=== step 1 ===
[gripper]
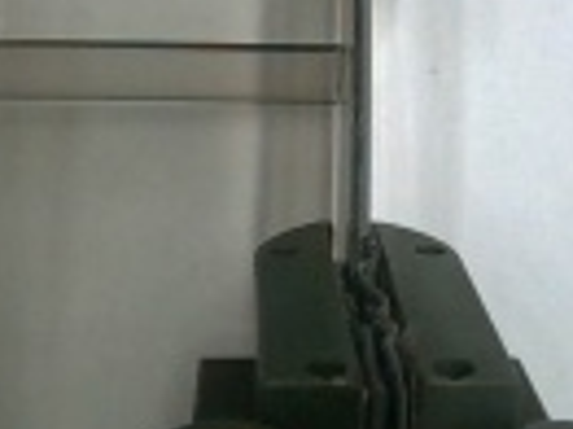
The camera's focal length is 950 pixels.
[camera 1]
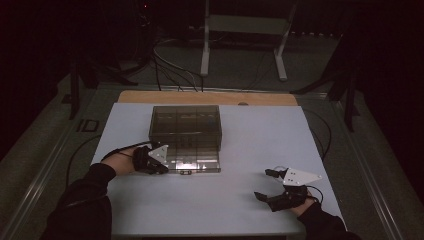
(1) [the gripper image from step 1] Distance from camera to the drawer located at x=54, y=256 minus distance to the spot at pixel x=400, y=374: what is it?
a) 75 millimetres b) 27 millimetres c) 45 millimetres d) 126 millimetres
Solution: c
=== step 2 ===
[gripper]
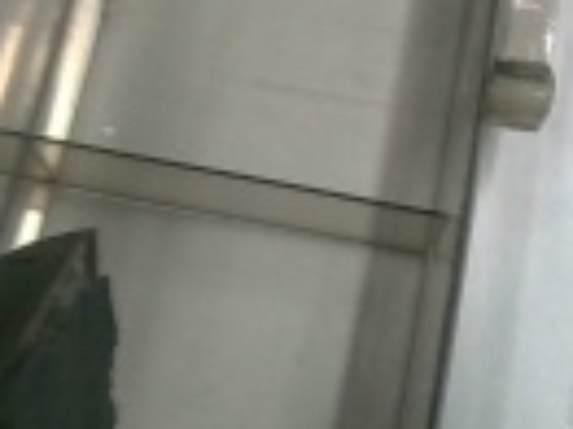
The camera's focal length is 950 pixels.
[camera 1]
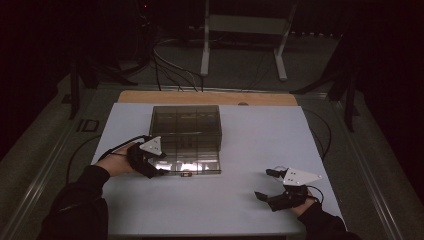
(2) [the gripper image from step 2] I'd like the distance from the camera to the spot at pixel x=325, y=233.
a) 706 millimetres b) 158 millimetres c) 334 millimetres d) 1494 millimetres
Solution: b
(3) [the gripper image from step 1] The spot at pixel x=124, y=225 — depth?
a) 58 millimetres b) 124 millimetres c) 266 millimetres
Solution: b
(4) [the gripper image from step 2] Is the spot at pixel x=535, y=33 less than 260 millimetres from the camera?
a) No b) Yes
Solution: b
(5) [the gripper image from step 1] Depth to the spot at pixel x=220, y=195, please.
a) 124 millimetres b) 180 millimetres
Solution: a
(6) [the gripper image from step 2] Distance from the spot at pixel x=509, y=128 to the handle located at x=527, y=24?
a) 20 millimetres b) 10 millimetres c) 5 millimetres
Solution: a
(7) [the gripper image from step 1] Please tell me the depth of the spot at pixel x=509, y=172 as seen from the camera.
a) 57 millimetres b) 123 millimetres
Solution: b
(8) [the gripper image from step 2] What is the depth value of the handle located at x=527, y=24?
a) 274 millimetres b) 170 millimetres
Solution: b
